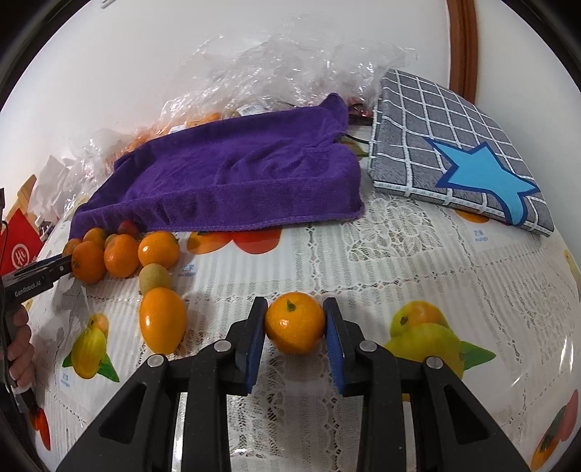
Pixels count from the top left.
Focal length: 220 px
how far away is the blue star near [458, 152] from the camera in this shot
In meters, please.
0.201 metres, roughly.
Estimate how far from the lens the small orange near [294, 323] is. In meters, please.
About 0.092 metres.
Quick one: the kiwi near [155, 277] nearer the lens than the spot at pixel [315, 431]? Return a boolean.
False
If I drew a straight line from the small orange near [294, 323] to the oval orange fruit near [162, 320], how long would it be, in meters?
0.077 metres
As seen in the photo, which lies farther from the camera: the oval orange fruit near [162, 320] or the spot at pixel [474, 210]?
I'd go with the spot at pixel [474, 210].
